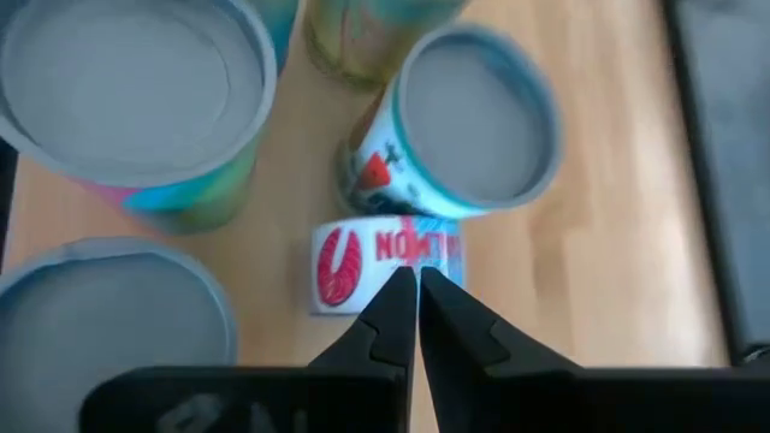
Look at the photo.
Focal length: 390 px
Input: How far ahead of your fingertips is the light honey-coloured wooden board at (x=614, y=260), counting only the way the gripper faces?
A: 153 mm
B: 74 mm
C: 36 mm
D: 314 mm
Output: D
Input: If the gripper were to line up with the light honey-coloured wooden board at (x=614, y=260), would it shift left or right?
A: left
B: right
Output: B
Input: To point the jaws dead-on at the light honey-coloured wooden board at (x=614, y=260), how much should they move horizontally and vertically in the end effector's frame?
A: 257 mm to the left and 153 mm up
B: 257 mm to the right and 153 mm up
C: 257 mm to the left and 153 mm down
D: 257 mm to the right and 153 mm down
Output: D
